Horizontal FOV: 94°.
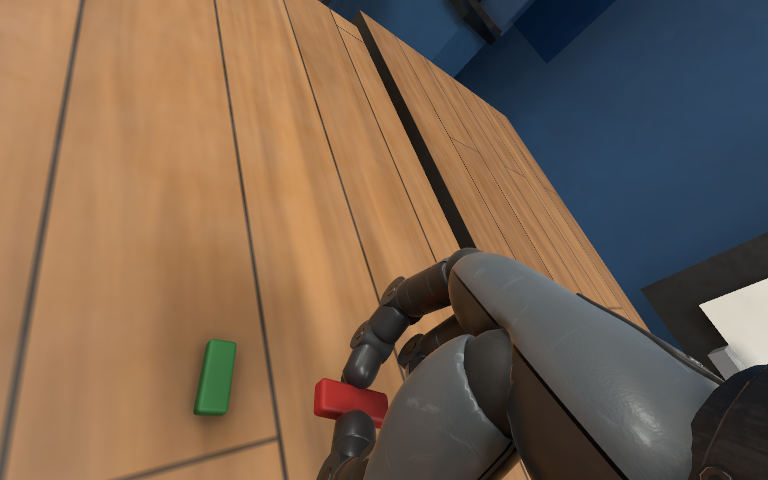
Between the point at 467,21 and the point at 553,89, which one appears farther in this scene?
the point at 553,89

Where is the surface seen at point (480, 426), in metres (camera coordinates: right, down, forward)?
(0.021, 0.040, 0.077)

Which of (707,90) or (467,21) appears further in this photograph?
(467,21)

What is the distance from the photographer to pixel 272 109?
339mm

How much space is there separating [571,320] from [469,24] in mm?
2022

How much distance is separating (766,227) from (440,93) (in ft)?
4.49

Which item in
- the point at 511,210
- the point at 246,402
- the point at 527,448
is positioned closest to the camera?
the point at 527,448

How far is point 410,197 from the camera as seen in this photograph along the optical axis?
0.42m

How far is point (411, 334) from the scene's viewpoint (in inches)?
11.45

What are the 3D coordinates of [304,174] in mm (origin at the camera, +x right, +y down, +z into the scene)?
(-70, -57, 316)

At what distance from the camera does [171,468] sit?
0.492ft

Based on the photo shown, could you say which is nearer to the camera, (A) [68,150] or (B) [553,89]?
(A) [68,150]

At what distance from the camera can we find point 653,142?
155.9 cm

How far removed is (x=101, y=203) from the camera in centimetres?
19.1

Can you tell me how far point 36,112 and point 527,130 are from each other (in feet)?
6.92

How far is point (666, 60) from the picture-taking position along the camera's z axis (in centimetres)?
156.2

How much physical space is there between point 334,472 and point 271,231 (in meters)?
0.17

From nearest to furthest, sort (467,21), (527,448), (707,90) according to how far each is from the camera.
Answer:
(527,448), (707,90), (467,21)

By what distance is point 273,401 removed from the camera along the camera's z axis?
0.629ft

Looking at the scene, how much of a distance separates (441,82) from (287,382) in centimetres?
78.9

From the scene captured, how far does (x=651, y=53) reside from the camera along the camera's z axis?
160.6cm

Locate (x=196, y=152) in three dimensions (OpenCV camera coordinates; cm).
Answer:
(-13.1, -6.1, 25.1)

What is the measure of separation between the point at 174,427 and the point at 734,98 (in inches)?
78.48
